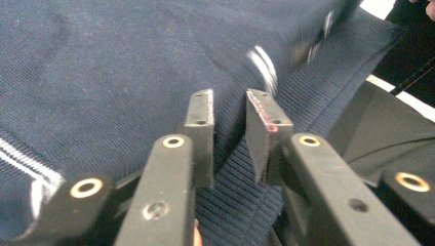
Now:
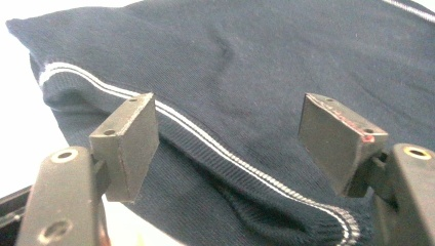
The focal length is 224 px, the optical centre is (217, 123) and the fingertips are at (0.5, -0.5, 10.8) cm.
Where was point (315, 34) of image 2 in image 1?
[181, 4]
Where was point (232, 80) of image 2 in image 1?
[62, 65]
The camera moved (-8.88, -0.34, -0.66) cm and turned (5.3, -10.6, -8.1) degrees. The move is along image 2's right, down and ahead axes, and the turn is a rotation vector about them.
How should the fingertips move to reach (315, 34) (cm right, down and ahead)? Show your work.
Match in image 1: (181, 4)
Lens distortion: small
Corrected for the turn = (181, 4) rotated by (-5.3, 10.6, 8.1) degrees = (238, 29)
Shift in x = 238 - 315 = -77 px
Pixels from centre = 238 - 217 = 21 px
Depth = (focal length * move right - pixels from centre * move ahead) / shift = (224 * (-8.88) - 21 * (-0.66)) / (-77) = (-1989.12 - (-13.86)) / (-77) = -1975.26 / (-77) = 25.7 cm
Right of the camera = (x - centre x) * depth / focal length = (315 - 217) * 25.7 / 224 = 11.2 cm
Down from the camera = (y - centre y) * depth / focal length = (34 - 123) * 25.7 / 224 = -10.2 cm
Offset = (right, down, depth) - fingertips = (11.2, -10.2, 25.7) - (0.5, -0.5, 10.8) = (10.7, -9.7, 14.9) cm
If I closed now, would that point be between the fingertips? no
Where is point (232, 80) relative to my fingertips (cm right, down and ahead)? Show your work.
Match in image 1: (62, 65)
Lens distortion: small
Corrected for the turn = (62, 65) rotated by (-5.3, 10.6, 8.1) degrees = (126, 75)
Shift in x = 126 - 232 = -106 px
Pixels from centre = 126 - 217 = -91 px
Depth = (focal length * move right - pixels from centre * move ahead) / shift = (224 * (-8.88) - (-91) * (-0.66)) / (-106) = (-1989.12 - 60.06) / (-106) = -2049.18 / (-106) = 19.3 cm
Right of the camera = (x - centre x) * depth / focal length = (232 - 217) * 19.3 / 224 = 1.3 cm
Down from the camera = (y - centre y) * depth / focal length = (80 - 123) * 19.3 / 224 = -3.7 cm
Offset = (right, down, depth) - fingertips = (1.3, -3.7, 19.3) - (0.5, -0.5, 10.8) = (0.8, -3.2, 8.5) cm
If I closed now, would that point be between the fingertips? no
